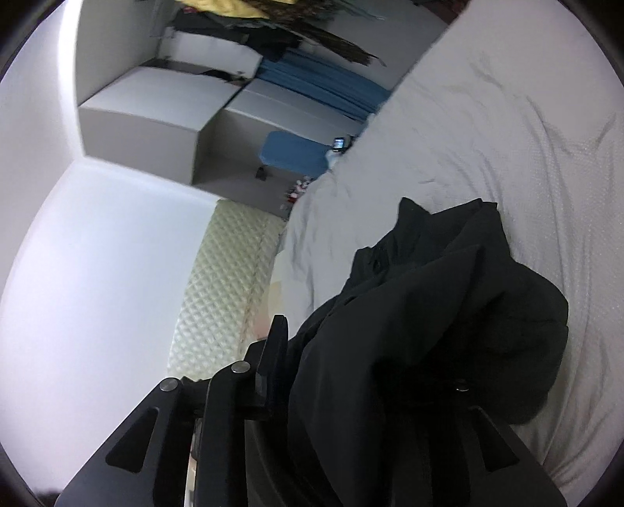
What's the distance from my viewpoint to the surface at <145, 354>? The surface at <145, 354> sits about 101 cm away.
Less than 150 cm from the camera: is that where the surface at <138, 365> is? yes
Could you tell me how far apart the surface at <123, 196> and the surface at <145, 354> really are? Estimated: 110 cm.
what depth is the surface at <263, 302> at The depth is 120 cm.
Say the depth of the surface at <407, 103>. Estimated at 60 cm.
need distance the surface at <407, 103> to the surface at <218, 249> Just about 121 cm.
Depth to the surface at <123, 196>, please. Close to 128 cm.
